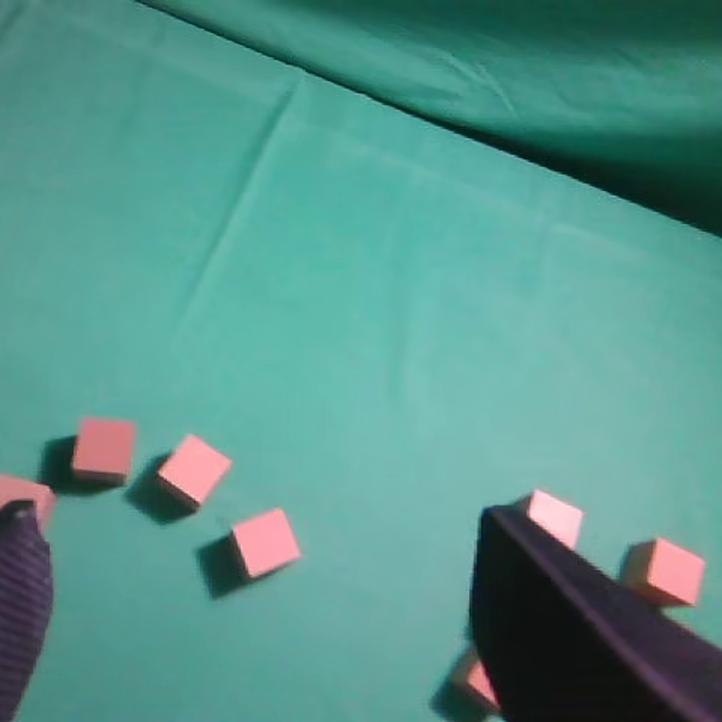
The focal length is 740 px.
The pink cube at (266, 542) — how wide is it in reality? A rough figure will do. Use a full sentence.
The estimated width of the pink cube at (266, 542) is 3 centimeters.
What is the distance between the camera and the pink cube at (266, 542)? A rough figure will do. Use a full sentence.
In this image, the depth of the pink cube at (266, 542) is roughly 40 centimeters.
